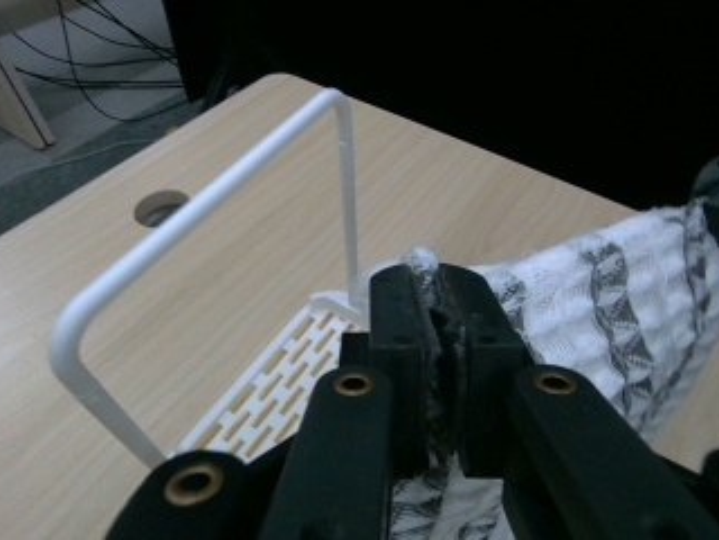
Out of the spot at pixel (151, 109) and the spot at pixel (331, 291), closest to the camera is the spot at pixel (331, 291).
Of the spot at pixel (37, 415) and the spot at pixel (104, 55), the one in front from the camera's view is the spot at pixel (37, 415).
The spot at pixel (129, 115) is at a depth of 5.4 feet.
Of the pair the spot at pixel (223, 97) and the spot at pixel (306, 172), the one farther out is the spot at pixel (223, 97).
